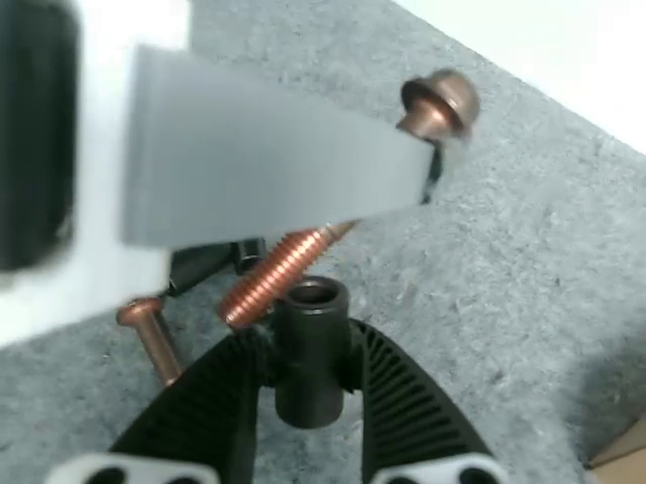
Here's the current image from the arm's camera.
(1) For this image, determine the depth of the surface at <296, 252>. Roughly is fine.
Solution: 100 millimetres
(2) From where the camera is, is the surface at <90, 399> the more distant one compared to the surface at <582, 424>? (Y/N)
Solution: N
(3) The surface at <99, 292> or the surface at <540, 365>: which one is nearer the camera?
Solution: the surface at <99, 292>
(4) Would you say the surface at <533, 120> lies more than 160 millimetres from where the camera is? (Y/N)
Solution: Y
(5) How far off is the surface at <318, 174> from whoever took this picture? Roughly is fine.
Solution: 65 millimetres
(6) distance the surface at <90, 399> and the surface at <540, 365>
Roughly is fine.
Solution: 208 millimetres
(7) what's the real distance the surface at <296, 252> to the surface at <533, 120>
Roughly is fine.
Solution: 360 millimetres
